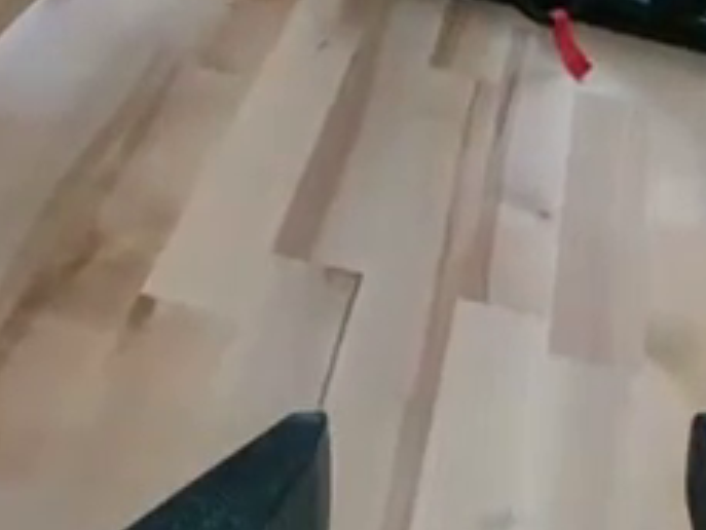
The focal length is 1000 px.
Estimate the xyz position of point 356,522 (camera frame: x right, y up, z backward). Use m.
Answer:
(0.002, -0.093, -0.359)

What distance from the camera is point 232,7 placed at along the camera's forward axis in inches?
23.48

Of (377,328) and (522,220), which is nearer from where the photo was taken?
(377,328)

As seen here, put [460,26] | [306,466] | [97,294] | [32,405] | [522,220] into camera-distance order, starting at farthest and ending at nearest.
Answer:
[460,26]
[522,220]
[97,294]
[32,405]
[306,466]

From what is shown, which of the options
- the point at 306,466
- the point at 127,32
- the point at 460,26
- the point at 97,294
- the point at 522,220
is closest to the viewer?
the point at 306,466

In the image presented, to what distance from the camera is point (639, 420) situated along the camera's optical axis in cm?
41.0

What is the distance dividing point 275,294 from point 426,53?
222 mm

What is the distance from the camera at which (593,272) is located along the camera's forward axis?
0.473 metres

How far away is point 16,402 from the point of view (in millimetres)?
378

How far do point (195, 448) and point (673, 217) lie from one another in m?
0.280

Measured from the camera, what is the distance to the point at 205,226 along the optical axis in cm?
45.9

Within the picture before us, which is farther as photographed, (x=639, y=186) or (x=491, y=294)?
(x=639, y=186)

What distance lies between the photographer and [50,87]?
1.697 ft

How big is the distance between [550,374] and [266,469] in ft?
1.138

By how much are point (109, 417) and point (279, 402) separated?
0.064m

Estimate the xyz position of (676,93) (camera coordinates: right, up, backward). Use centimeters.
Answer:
(19.9, 10.5, -60.2)

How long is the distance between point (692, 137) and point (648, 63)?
75 mm

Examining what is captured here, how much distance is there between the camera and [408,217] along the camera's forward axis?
1.582ft

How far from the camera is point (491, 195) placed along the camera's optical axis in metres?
0.503

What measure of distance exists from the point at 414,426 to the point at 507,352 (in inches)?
2.39

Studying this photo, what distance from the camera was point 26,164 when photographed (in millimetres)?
472

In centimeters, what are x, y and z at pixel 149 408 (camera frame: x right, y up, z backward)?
(-7.6, -5.4, -38.4)

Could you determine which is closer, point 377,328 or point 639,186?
point 377,328
